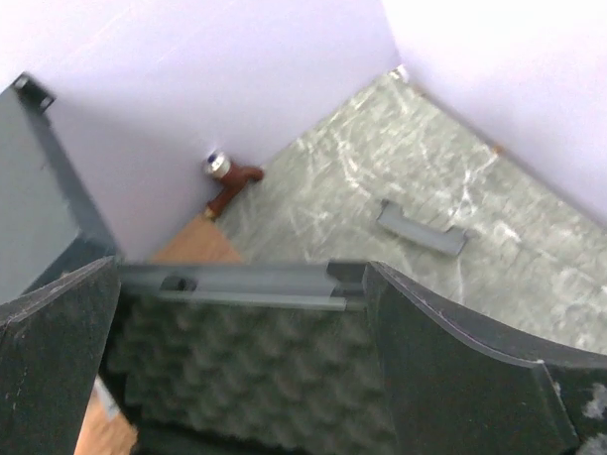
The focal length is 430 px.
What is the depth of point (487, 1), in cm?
38.1
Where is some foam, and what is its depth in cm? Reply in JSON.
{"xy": [254, 366], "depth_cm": 35.8}
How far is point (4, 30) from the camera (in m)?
0.416
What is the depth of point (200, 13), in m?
0.481
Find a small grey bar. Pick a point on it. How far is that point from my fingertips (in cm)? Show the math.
Where the fingertips would meet: pixel (239, 269), depth ≈ 14.9 cm
Small grey bar: pixel (421, 227), depth ≈ 49.6 cm
Ahead = object depth - fingertip depth = 49.6 - 14.9 = 34.7 cm
Right of the fingertips ≈ 19.7 cm
Down from the fingertips ≈ -0.4 cm
Total distance = sqrt(ahead^2 + right^2 + down^2) = sqrt(34.7^2 + 19.7^2 + (-0.4)^2) = 39.9 cm
